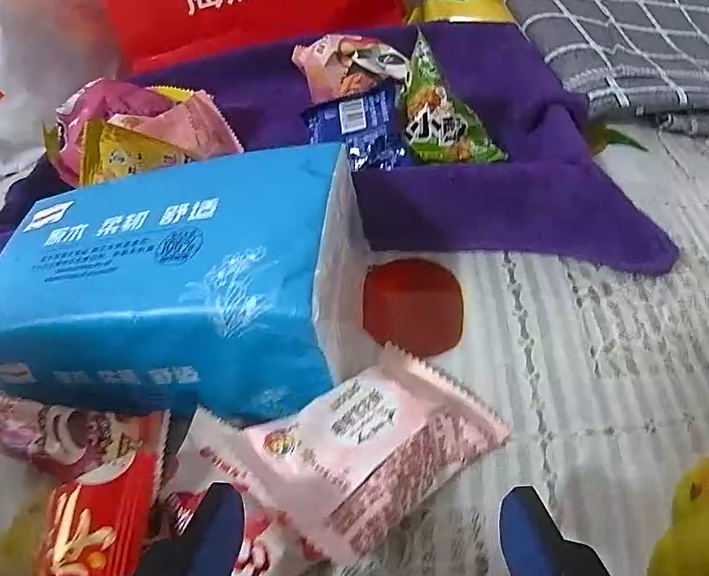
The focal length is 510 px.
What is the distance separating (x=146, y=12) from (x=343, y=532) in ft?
1.295

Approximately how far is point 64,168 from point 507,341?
0.885 feet

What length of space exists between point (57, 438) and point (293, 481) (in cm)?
9.1

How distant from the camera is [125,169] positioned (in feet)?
0.724

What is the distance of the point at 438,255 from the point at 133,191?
0.422 feet

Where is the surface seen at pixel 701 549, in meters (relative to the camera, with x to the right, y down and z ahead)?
(0.107, 0.076, 0.113)

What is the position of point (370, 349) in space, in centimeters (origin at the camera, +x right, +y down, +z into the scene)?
(0.6, 2.3, 18.8)

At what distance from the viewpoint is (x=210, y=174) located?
18.1cm

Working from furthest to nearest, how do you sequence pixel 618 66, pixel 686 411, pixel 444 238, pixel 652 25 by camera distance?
pixel 652 25 > pixel 618 66 > pixel 444 238 > pixel 686 411

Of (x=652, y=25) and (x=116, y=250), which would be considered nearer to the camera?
(x=116, y=250)

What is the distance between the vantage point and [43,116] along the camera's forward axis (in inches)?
14.44

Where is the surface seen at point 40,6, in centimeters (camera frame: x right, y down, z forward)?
(-25.8, -24.6, 31.6)

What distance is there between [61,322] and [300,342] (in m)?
0.083

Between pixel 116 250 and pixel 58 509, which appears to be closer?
pixel 58 509

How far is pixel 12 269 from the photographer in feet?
0.561

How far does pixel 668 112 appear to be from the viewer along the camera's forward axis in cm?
25.5

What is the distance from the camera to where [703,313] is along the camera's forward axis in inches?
6.82

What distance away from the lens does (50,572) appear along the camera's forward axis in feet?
0.364

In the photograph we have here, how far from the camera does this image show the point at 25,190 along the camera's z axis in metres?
0.278

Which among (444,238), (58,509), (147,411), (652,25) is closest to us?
(58,509)

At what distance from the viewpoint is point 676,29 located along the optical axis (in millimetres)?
296

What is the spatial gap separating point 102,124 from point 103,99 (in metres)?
0.075

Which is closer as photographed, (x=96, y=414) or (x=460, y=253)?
(x=96, y=414)
